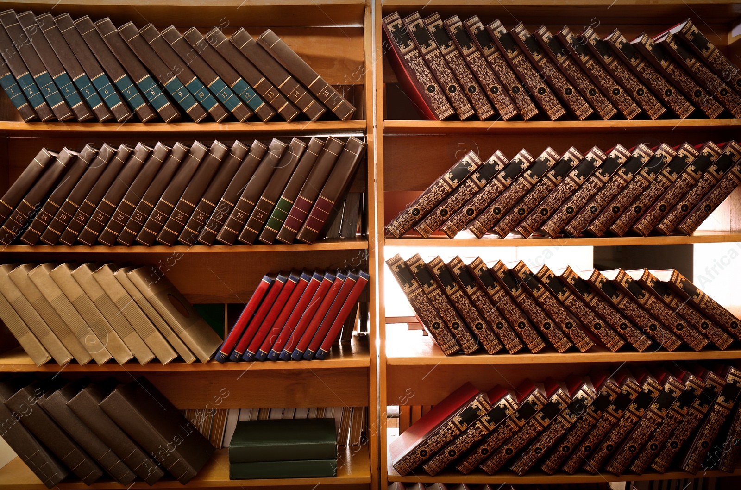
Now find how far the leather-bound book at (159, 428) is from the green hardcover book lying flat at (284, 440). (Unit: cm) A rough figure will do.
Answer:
Roughly 27 centimeters.
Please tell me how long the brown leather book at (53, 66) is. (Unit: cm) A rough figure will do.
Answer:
Roughly 26 centimeters.
